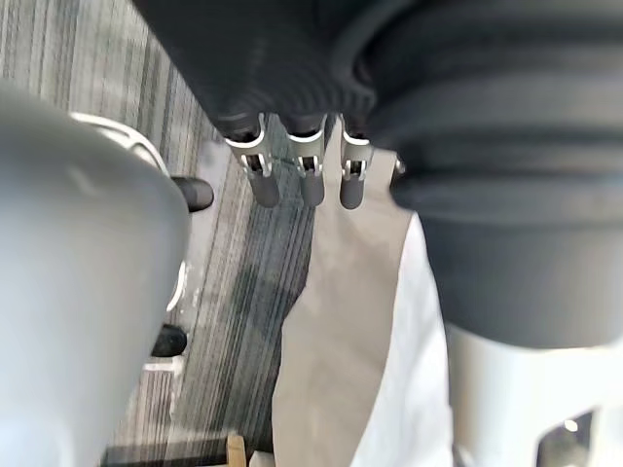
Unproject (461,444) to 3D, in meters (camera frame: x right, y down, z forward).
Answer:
(0.037, 0.053, 0.077)

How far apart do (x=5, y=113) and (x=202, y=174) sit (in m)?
0.510

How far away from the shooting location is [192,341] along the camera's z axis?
0.683 m

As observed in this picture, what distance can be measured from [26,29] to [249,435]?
3.232 ft

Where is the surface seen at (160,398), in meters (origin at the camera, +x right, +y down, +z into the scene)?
(-0.376, 0.367, 0.696)

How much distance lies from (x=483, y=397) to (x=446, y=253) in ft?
0.123

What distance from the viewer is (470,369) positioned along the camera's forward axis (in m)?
0.070

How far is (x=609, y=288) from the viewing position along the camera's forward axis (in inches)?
2.05

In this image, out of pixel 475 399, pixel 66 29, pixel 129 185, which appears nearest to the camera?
pixel 475 399

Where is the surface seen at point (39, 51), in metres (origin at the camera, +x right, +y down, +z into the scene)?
(-0.487, -0.333, 0.502)

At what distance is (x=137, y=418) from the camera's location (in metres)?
0.695

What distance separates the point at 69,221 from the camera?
0.370 ft

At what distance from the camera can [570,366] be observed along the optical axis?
0.063 meters

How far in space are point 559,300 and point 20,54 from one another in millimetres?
790

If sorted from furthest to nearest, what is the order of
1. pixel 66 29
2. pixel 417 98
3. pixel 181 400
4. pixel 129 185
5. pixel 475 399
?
pixel 181 400, pixel 66 29, pixel 129 185, pixel 475 399, pixel 417 98

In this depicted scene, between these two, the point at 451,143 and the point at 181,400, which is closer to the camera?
the point at 451,143

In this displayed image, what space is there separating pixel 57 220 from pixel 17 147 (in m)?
0.031

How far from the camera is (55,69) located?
513 mm

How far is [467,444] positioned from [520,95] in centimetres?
8.1

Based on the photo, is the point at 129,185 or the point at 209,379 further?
the point at 209,379

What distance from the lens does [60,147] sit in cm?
12.4

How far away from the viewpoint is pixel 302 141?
0.428ft

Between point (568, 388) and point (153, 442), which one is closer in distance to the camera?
point (568, 388)
